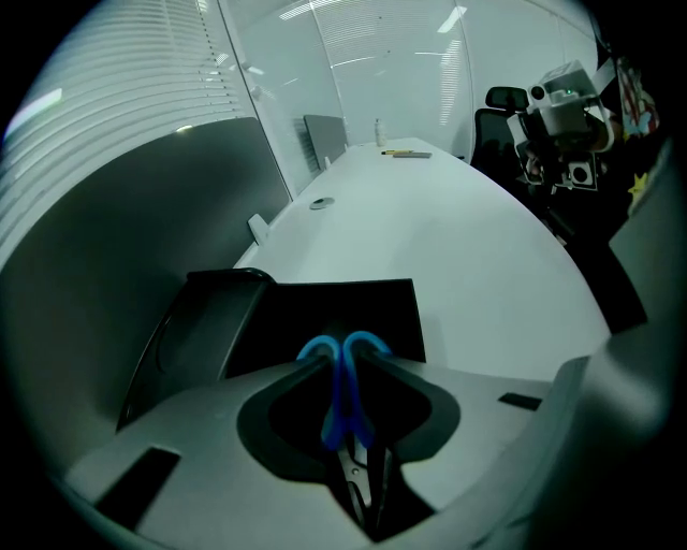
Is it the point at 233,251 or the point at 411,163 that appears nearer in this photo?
the point at 233,251

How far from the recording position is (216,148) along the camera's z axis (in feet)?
0.633

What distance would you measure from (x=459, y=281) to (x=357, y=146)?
137.0 centimetres

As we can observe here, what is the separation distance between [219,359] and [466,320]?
0.208 meters

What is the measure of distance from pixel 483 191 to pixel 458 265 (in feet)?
0.934

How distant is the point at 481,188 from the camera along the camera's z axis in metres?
0.298

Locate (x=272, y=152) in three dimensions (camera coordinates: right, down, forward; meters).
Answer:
(-0.180, -0.311, 0.346)

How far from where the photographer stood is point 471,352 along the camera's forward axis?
110 millimetres

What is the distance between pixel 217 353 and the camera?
0.291 feet

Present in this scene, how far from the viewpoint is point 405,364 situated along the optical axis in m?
0.073

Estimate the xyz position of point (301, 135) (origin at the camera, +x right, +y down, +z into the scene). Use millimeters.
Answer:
(-157, -530, 514)

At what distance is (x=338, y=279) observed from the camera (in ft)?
0.678

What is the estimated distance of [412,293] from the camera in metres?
0.105

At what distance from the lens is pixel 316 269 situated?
0.752 ft

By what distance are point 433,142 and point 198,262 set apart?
1761mm

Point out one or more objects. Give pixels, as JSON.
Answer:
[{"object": "black office chair", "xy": [499, 119]}]

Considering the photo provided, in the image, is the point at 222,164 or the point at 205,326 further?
the point at 222,164

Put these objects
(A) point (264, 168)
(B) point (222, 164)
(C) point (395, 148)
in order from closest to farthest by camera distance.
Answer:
(B) point (222, 164), (A) point (264, 168), (C) point (395, 148)
